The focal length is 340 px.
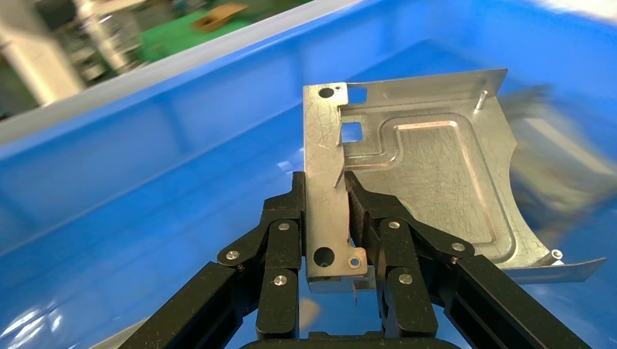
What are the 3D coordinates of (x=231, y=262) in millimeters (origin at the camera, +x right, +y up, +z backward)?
(-24, -27, -103)

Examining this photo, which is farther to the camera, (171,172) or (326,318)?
(171,172)

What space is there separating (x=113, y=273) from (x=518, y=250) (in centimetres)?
23.3

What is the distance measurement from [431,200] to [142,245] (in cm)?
18.9

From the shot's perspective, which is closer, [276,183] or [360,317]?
[360,317]

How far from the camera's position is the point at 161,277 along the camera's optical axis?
0.211 meters

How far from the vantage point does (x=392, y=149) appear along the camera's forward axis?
19.5 centimetres

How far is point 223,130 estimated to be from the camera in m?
0.286

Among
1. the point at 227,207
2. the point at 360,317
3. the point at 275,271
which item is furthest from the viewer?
the point at 227,207

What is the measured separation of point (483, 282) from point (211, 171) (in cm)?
22.0

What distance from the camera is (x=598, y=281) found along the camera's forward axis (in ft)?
0.626

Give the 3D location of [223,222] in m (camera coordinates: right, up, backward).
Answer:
(-0.060, -0.034, -0.236)

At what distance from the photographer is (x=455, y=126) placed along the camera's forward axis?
7.85 inches

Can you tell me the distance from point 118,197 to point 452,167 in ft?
0.783

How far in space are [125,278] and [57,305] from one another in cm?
4.2

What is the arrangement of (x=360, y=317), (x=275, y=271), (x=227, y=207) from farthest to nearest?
(x=227, y=207), (x=360, y=317), (x=275, y=271)

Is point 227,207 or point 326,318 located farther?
point 227,207

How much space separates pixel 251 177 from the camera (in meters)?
0.262

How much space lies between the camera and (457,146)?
0.192m

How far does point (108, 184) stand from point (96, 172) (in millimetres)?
14

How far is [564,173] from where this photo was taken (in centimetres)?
24.4

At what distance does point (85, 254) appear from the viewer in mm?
227

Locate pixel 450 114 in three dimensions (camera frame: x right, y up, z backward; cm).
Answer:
(8.5, 3.6, -20.4)
